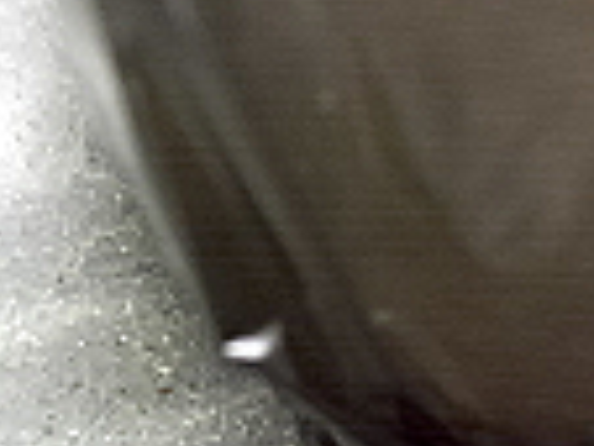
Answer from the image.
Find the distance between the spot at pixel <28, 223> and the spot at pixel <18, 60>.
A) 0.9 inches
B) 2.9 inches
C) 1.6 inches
B
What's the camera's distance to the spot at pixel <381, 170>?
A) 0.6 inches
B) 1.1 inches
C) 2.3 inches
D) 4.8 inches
D
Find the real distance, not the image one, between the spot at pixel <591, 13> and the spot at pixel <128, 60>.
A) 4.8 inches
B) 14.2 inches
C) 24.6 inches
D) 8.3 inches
A
